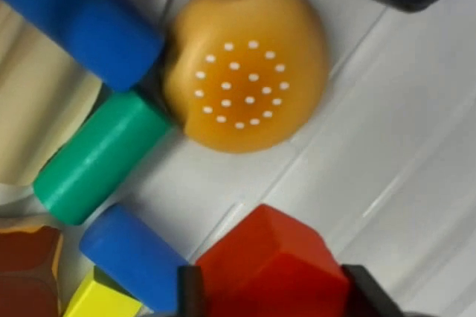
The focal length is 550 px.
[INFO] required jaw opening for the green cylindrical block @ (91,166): 2.6 centimeters.
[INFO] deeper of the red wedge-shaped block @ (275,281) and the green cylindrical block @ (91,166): The green cylindrical block.
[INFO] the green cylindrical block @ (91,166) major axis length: 6.0 centimeters.
